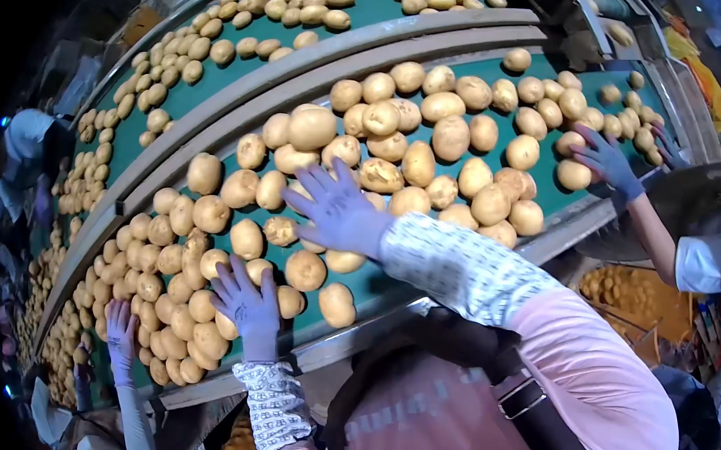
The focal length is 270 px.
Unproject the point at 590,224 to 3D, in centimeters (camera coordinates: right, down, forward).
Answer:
(44.2, -1.3, 38.7)

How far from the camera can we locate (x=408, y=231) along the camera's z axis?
321 mm

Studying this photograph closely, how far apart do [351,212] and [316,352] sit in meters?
0.24

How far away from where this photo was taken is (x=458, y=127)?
0.41 meters

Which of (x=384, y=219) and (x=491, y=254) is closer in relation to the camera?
(x=491, y=254)

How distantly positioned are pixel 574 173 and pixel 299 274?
0.53 m

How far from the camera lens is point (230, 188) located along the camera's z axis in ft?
1.42

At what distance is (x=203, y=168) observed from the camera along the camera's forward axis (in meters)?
0.43

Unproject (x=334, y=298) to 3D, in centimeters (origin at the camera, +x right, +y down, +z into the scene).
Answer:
(-4.5, 11.8, 42.9)

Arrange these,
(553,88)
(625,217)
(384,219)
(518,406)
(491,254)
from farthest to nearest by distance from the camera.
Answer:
(625,217)
(553,88)
(384,219)
(491,254)
(518,406)

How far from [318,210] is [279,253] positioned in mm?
138

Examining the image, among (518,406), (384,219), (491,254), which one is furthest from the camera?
(384,219)

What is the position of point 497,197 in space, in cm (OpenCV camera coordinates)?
(21.0, -4.7, 38.1)

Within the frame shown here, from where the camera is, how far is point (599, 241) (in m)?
0.59

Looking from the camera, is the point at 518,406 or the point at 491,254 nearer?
the point at 518,406

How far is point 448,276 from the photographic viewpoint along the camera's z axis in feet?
0.90

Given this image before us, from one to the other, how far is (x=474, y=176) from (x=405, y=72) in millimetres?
229

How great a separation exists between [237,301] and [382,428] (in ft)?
0.95

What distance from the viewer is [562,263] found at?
43.92 inches

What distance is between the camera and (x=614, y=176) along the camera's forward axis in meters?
0.35

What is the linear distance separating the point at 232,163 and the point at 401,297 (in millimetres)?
412

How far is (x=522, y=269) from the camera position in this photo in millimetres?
230

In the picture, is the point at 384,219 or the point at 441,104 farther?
the point at 441,104
